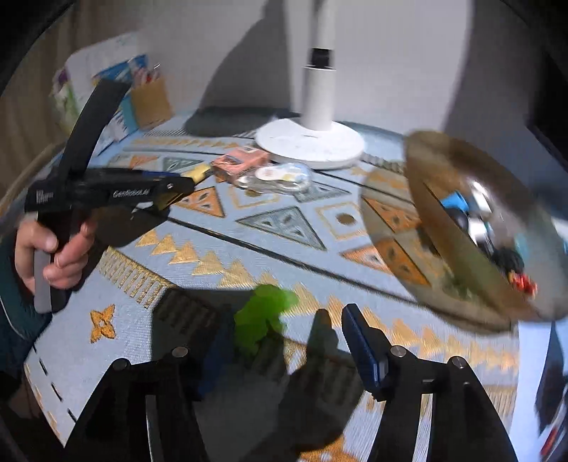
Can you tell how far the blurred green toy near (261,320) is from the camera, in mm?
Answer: approximately 135 mm
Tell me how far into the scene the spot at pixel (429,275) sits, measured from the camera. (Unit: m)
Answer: approximately 0.161 m
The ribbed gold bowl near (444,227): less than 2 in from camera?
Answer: no
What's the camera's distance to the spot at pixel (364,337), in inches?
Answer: approximately 3.3 in
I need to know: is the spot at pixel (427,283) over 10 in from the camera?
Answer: no
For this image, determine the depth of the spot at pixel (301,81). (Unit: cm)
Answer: approximately 30.0 cm
